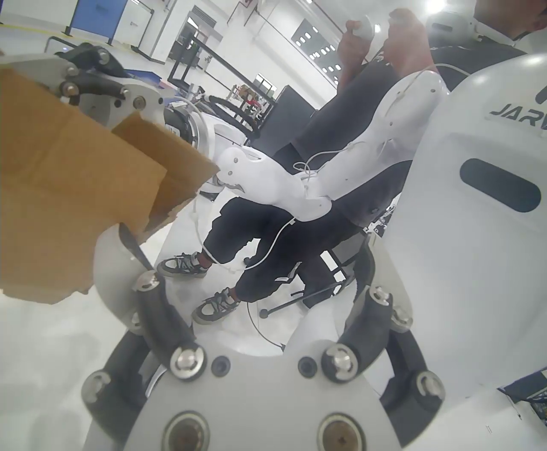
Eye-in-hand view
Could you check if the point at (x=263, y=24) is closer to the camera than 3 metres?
Nope.
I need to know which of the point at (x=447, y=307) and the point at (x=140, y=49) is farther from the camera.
The point at (x=140, y=49).
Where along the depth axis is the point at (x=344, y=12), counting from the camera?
It's 5.11 metres away.
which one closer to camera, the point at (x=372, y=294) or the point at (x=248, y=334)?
The point at (x=372, y=294) is closer to the camera.
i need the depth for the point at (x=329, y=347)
Around 0.06 metres.
